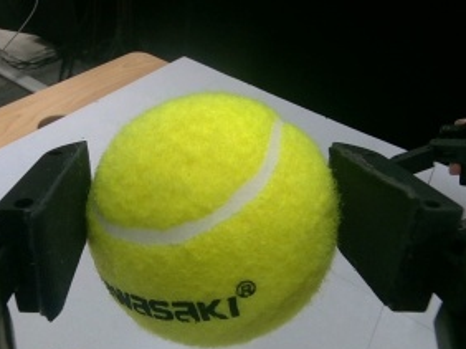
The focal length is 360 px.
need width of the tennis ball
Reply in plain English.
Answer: Best guess: 6 cm.
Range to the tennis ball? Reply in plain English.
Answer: It's 6 cm away.
